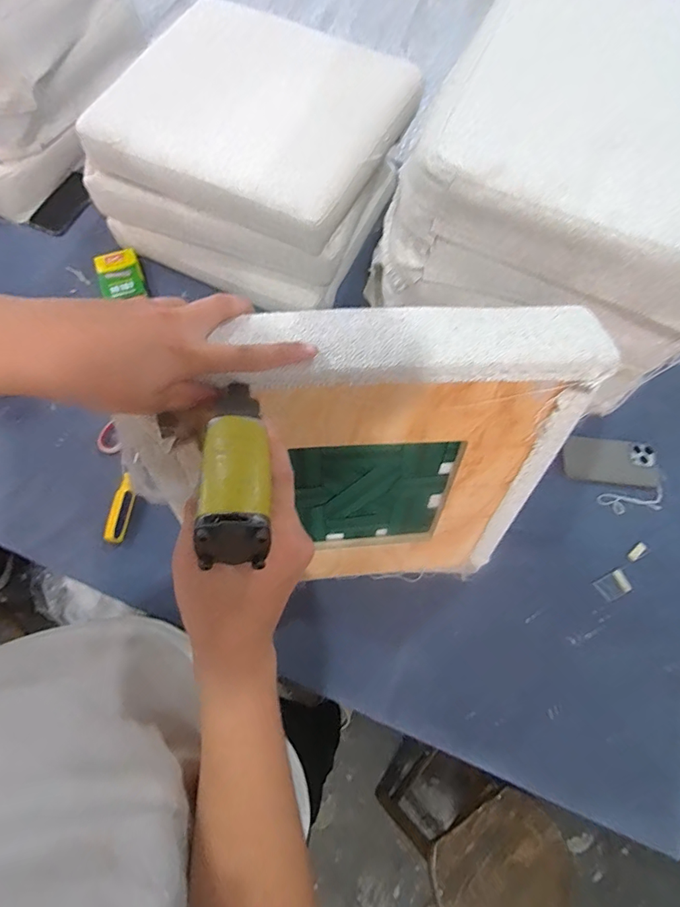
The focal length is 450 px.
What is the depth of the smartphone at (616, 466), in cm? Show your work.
Opposite edges: (561, 456), (657, 468)
Real size across the view ≈ 17.0 cm
Size in pixels = √((657 - 561)² + (468 - 456)²) = 97 px
Depth = focal length × real size / size in pixels = 450 × 17.0 / 97 = 78.9 cm
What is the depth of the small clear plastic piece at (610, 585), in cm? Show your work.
Opposite edges: (598, 592), (626, 576)
Real size across the view ≈ 5.3 cm
Size in pixels = √((626 - 598)² + (592 - 576)²) = 32 px
Depth = focal length × real size / size in pixels = 450 × 5.3 / 32 = 74.5 cm
